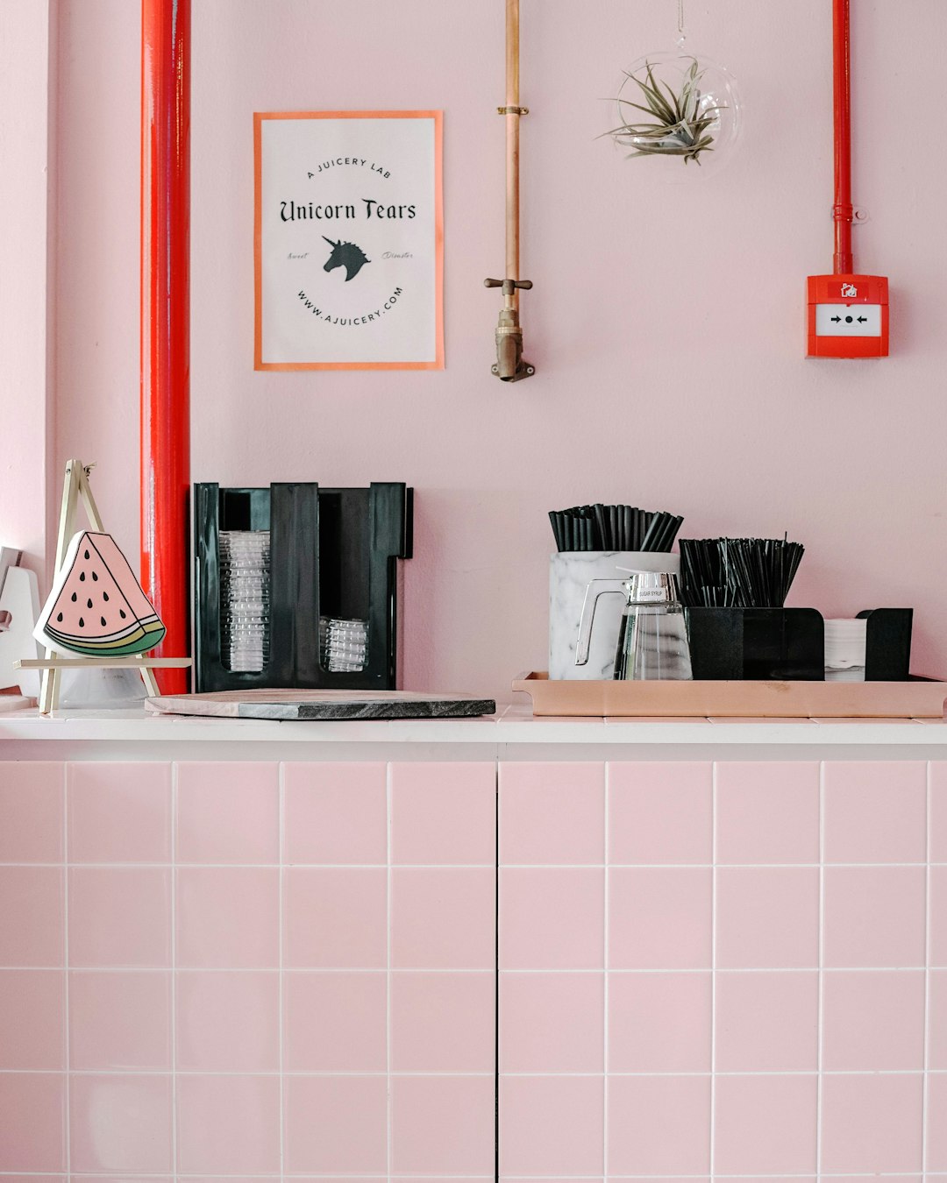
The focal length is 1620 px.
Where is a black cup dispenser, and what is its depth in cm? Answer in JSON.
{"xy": [305, 580], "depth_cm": 172.4}
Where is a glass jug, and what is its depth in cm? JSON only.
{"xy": [642, 627], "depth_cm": 162.0}
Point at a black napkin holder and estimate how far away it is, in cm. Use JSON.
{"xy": [791, 644], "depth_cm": 162.1}
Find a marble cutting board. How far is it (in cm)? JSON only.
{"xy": [322, 704], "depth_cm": 152.7}
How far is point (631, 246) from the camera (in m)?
1.83
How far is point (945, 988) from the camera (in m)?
1.52
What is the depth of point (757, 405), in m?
1.82
